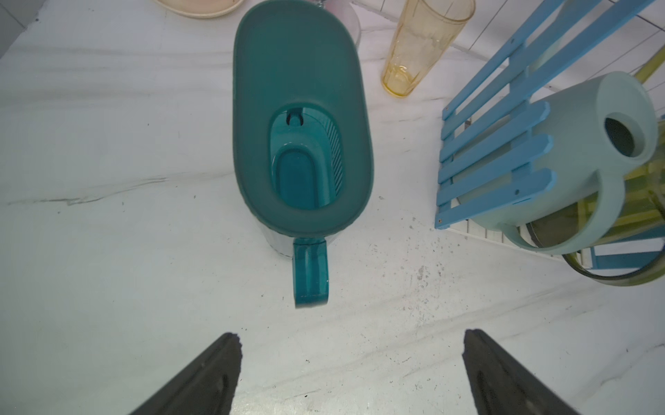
1. From the tips of the fingers, how far forward along the approach axis is the teal can at <302, 72>? Give it in cm.
11.4 centimeters
2. Right or left: which way to slide the gripper toward the teal can at <302, 72>?
left
